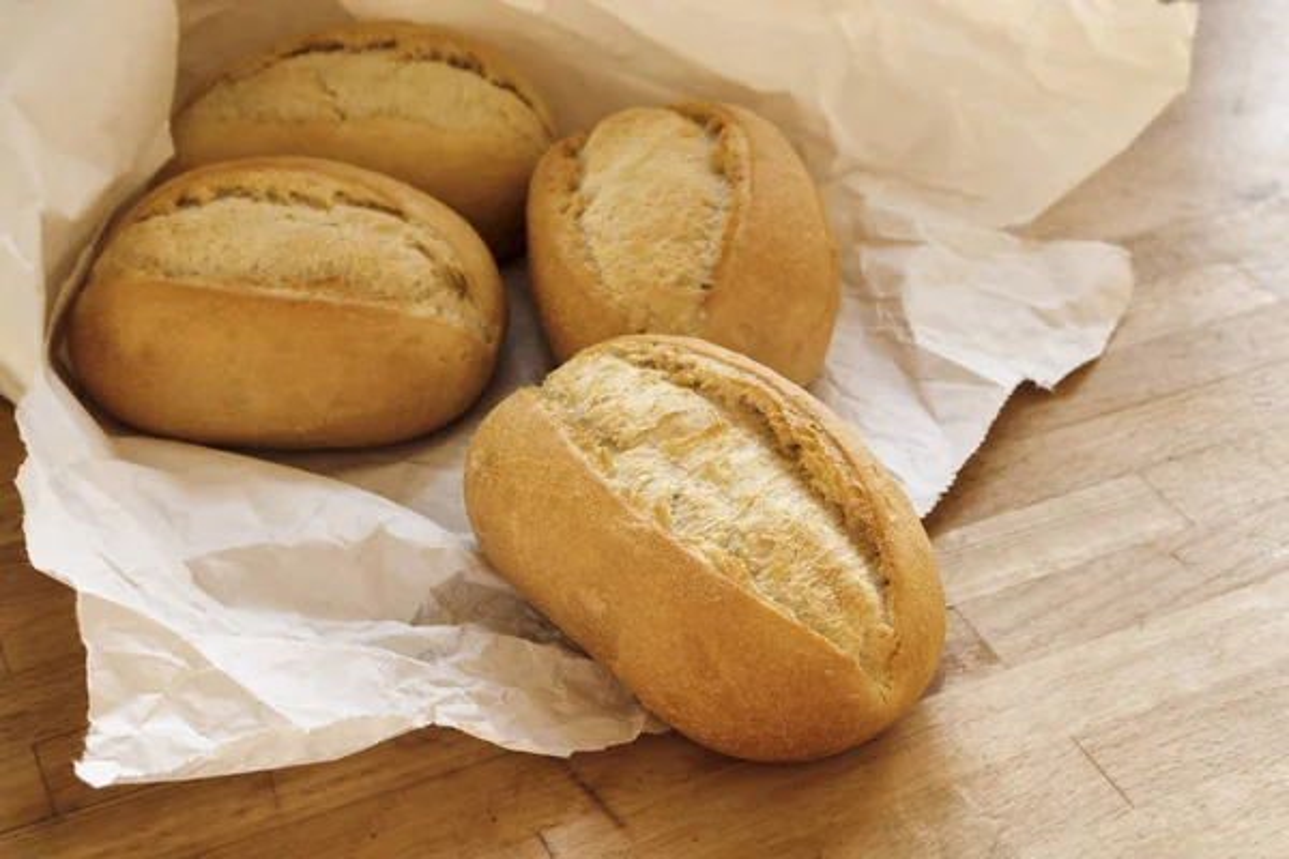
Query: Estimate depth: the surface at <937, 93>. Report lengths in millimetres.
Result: about 646 mm
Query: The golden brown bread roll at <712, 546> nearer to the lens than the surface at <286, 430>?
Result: yep
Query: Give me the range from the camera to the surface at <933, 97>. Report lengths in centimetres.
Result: about 64.6 cm
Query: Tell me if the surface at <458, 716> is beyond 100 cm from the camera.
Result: nope
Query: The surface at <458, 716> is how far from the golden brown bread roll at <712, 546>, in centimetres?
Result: about 6.6 cm
